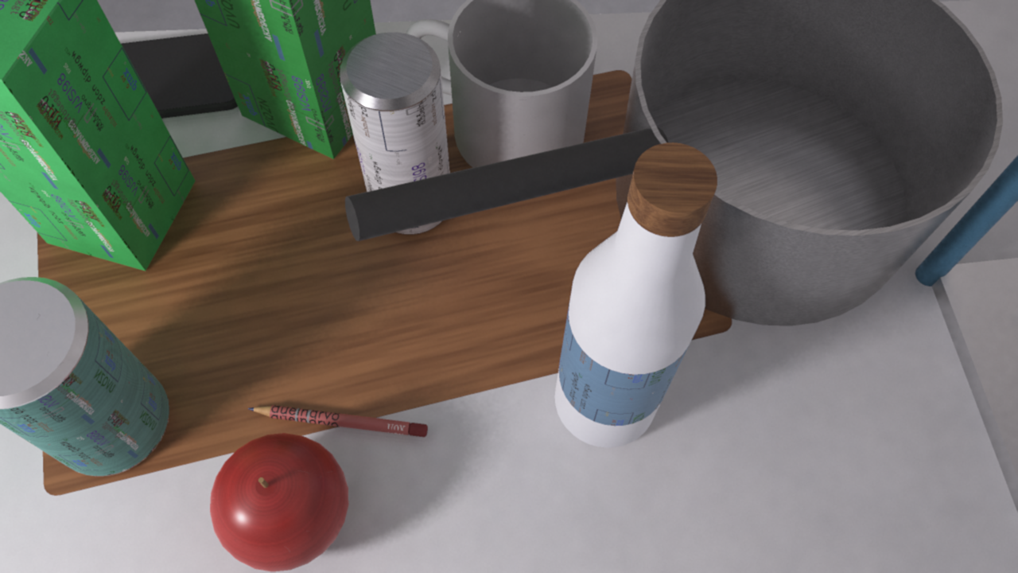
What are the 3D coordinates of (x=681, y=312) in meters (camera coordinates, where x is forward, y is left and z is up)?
(0.373, -0.073, -0.011)

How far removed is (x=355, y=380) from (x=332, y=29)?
208 millimetres

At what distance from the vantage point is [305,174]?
23.24 inches

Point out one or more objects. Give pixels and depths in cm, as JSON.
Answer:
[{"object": "bottle", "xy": [636, 302], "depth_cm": 36.3}, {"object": "can", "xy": [396, 111], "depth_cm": 45.4}]

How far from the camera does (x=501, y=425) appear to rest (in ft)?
1.68

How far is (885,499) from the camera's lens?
0.50 meters

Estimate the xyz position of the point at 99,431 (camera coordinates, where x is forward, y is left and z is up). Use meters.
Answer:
(0.445, 0.207, -0.073)

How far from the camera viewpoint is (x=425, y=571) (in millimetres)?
475

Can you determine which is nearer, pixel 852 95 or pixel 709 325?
pixel 709 325

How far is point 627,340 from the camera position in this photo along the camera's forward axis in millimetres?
379

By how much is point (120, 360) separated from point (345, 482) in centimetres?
12.9

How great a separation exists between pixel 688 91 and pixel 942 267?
20.4cm

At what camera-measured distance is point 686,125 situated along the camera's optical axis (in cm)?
60.8

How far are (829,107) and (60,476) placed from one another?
0.54 meters

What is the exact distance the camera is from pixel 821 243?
1.469 ft

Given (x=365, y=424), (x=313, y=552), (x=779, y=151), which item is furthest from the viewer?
(x=779, y=151)

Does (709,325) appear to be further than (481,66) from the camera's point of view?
No

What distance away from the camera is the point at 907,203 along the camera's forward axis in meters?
0.58
